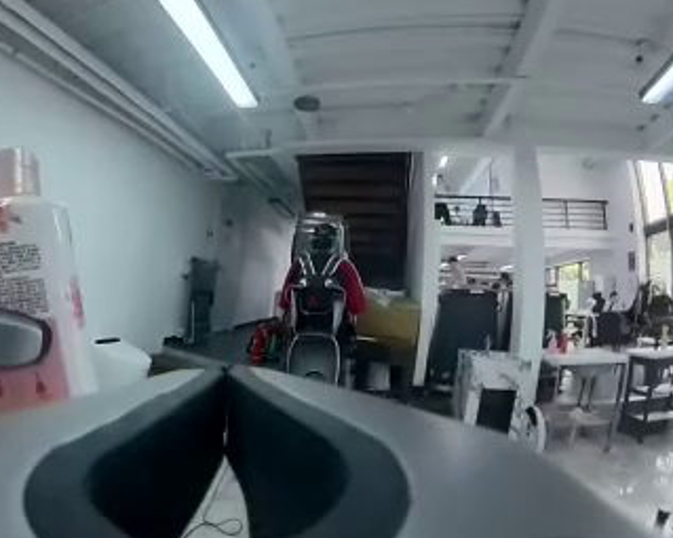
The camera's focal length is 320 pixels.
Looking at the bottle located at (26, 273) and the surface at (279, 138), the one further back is the surface at (279, 138).
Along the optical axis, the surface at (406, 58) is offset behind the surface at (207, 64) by 1.8 feet.
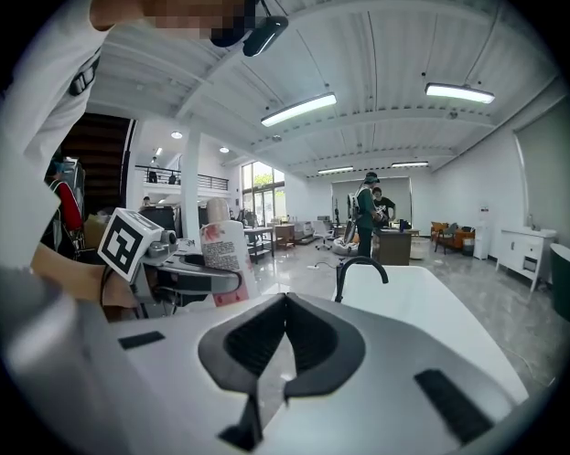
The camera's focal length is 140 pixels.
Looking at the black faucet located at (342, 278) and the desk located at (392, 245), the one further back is the desk.
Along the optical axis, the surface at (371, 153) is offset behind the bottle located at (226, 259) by 11.0 feet.
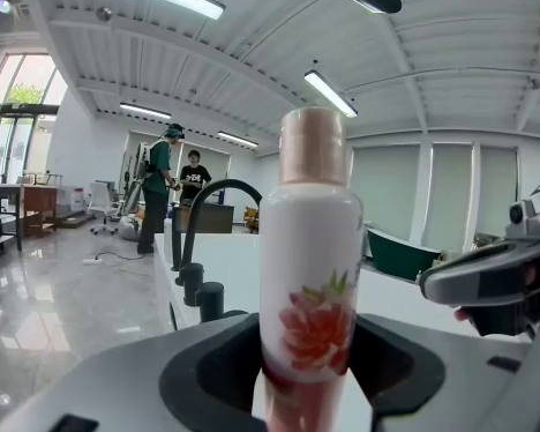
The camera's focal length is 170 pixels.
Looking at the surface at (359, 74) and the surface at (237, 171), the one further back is the surface at (237, 171).
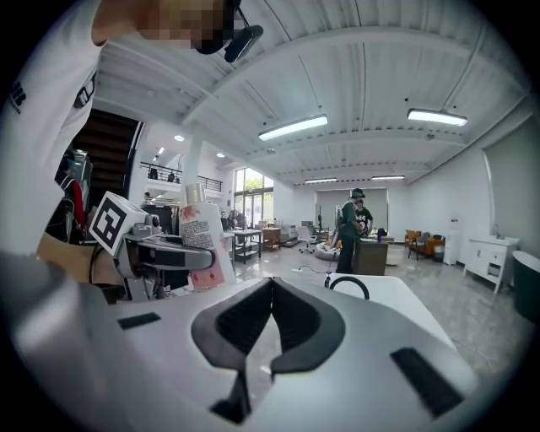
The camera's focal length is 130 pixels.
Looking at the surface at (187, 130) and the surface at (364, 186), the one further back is the surface at (364, 186).
